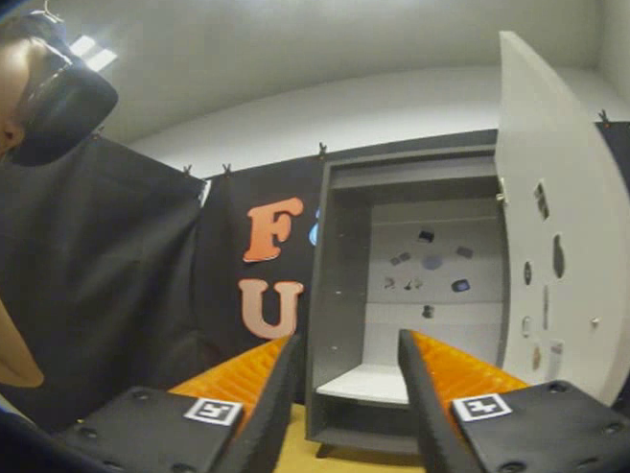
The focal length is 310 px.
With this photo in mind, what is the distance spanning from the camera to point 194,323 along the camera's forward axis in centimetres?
134.4

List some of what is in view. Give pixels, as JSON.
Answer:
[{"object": "cabinet door", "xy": [562, 235]}]

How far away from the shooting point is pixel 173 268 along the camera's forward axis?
1381 millimetres

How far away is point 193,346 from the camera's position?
4.253 feet

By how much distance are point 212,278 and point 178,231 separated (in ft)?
1.048

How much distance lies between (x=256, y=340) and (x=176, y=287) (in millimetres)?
494

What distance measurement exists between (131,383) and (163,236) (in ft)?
2.682

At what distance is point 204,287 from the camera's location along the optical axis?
1388 millimetres

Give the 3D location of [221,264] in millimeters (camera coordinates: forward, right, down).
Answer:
(1396, -441, 152)

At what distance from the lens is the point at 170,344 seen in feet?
4.121

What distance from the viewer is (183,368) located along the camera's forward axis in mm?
1232

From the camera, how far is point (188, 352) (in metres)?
1.276

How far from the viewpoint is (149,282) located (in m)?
1.245

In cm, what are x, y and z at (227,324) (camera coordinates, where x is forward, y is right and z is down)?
(128.6, -39.4, 45.0)
